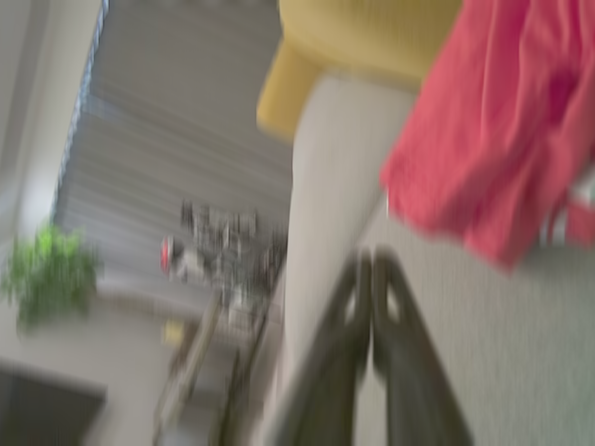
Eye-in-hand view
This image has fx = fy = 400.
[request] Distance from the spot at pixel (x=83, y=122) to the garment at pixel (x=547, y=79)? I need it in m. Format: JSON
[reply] {"estimate_m": 4.23}
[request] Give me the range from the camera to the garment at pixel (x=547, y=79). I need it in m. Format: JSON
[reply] {"estimate_m": 0.14}
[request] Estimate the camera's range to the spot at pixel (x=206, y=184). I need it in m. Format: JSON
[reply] {"estimate_m": 3.98}
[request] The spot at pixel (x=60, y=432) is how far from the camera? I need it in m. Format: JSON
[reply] {"estimate_m": 2.59}
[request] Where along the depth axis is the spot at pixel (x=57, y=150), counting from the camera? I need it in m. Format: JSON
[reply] {"estimate_m": 3.85}
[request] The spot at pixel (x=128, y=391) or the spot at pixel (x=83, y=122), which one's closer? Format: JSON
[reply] {"estimate": "spot at pixel (x=128, y=391)"}
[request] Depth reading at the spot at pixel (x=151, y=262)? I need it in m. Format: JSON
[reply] {"estimate_m": 4.24}
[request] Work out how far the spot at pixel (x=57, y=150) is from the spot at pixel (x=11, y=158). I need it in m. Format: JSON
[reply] {"estimate_m": 0.33}
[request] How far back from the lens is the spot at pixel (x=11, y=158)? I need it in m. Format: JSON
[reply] {"estimate_m": 3.71}
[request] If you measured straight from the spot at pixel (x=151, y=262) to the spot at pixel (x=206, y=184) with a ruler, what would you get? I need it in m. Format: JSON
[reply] {"estimate_m": 0.98}
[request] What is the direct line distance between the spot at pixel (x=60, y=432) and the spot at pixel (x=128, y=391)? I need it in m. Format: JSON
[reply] {"estimate_m": 0.53}
